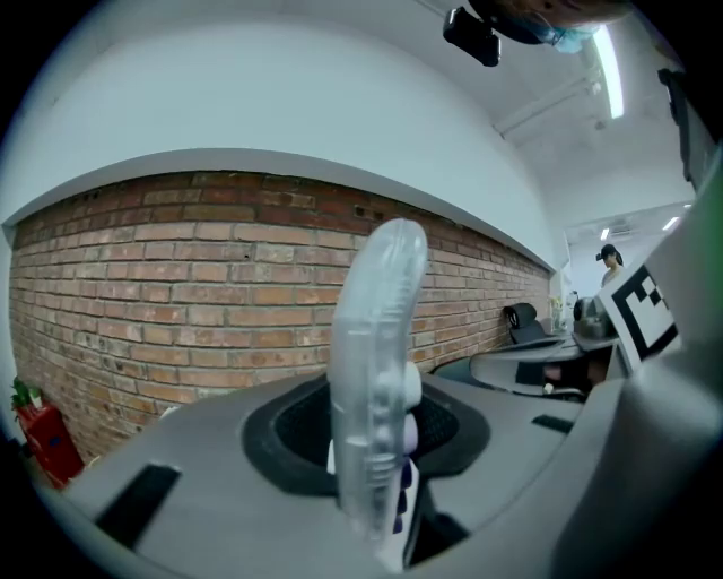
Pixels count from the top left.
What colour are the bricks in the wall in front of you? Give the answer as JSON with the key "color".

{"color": "reddish-brown"}

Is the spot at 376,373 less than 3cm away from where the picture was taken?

No

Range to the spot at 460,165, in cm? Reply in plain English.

Somewhere near 62.2cm.

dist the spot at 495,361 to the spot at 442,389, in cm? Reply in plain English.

It comes to 8.6cm.

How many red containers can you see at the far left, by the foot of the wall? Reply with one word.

One

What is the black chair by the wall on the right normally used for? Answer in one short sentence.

It is normally used for sitting on.

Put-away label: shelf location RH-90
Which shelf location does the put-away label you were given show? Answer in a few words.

Shelf location RH-90

